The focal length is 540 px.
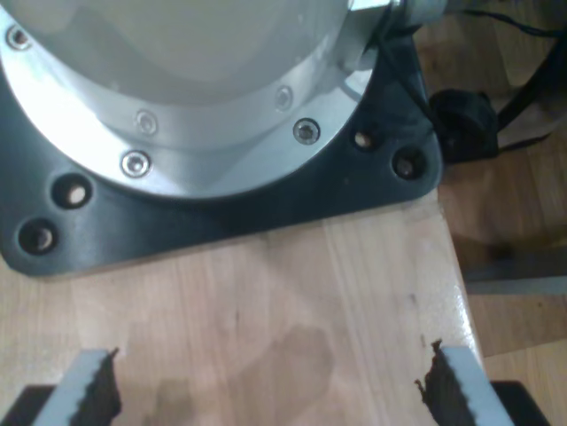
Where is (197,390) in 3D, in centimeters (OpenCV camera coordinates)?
(-2.8, 5.5, 17.2)

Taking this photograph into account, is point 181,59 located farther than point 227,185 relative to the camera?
No

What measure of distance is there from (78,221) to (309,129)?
7.8cm

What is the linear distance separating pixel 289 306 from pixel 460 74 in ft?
3.24

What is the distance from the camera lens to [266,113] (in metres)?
0.16

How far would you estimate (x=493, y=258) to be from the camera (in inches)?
40.53

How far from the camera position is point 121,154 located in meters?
0.16

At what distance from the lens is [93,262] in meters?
0.17

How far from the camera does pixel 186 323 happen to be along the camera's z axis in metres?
0.17

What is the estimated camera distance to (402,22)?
0.524ft

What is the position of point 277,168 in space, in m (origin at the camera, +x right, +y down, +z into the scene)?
(-0.002, -0.015, 0.168)

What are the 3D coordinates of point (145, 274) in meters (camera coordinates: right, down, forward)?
(-0.045, 0.019, 0.175)

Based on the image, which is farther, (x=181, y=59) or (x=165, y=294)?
(x=165, y=294)

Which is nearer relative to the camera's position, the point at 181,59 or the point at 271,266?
the point at 181,59

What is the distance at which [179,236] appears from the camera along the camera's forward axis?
173mm

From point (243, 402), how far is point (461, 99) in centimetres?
12.2

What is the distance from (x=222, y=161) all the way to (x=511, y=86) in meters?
1.03

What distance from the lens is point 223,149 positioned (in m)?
0.17

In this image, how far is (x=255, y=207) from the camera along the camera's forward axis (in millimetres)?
176

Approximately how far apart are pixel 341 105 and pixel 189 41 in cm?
7.4

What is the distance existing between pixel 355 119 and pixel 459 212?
2.978ft
